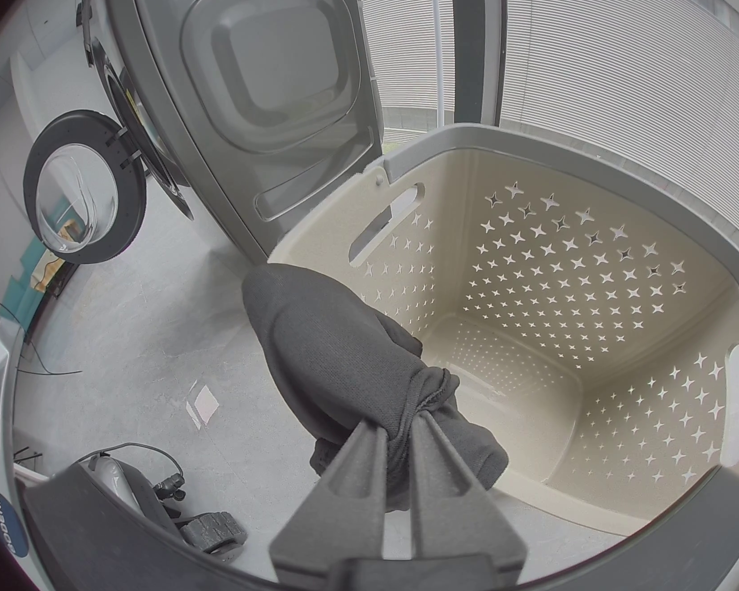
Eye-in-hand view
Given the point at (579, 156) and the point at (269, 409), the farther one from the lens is the point at (269, 409).
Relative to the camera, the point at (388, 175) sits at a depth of 17.0 centimeters.
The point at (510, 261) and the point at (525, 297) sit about 6.9 centimeters from each other.
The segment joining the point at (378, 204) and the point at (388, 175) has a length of 2.5 centimeters.
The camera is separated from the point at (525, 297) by 29.3 centimeters.
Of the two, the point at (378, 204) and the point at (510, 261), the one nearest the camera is the point at (378, 204).
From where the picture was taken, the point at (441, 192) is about 22.9 centimeters away.
